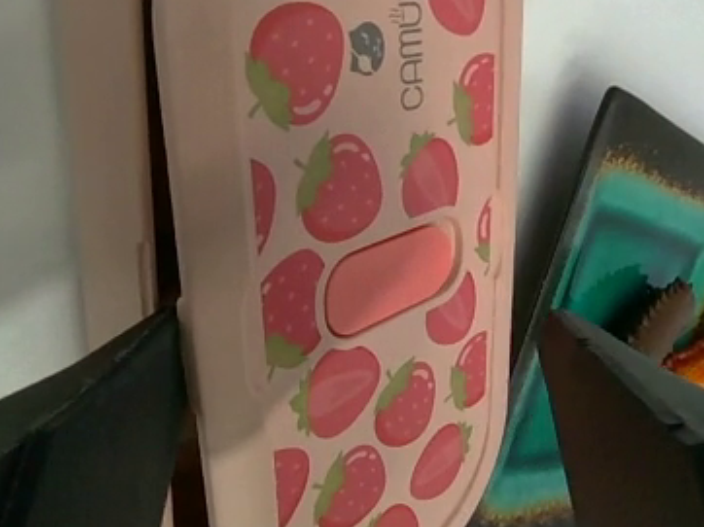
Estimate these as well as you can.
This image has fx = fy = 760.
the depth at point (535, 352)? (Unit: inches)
12.1 in from the camera.
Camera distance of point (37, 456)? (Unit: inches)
The camera is 3.3 in from point (37, 456).
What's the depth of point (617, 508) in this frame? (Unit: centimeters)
10.9 cm.
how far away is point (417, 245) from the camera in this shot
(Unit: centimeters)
Point (417, 245) sits about 16.5 cm away.
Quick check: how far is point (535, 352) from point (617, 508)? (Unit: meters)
~0.201 m
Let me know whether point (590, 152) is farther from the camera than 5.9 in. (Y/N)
Y
